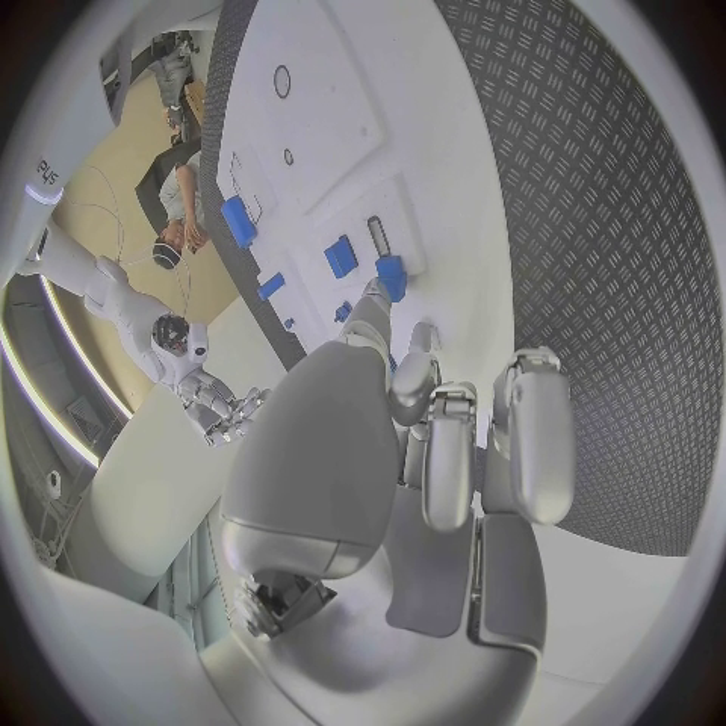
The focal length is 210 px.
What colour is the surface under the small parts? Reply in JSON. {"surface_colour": "white"}
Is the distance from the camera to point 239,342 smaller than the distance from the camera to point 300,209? no
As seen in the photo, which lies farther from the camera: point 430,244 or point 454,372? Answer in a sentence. As for point 430,244 and point 454,372, the farther away is point 454,372.
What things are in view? A grey robot hand, another white robot arm and hand, several blue parts on a white surface, dark textured panels and people in the background.
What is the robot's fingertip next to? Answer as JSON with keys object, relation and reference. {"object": "robot fingertip", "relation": "next to", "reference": "blue block"}
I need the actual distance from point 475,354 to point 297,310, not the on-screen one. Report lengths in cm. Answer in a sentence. The direct distance between point 475,354 and point 297,310 works out to 24.8 cm.
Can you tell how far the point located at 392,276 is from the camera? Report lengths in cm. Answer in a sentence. The point located at 392,276 appears at a camera distance of 13.0 cm.
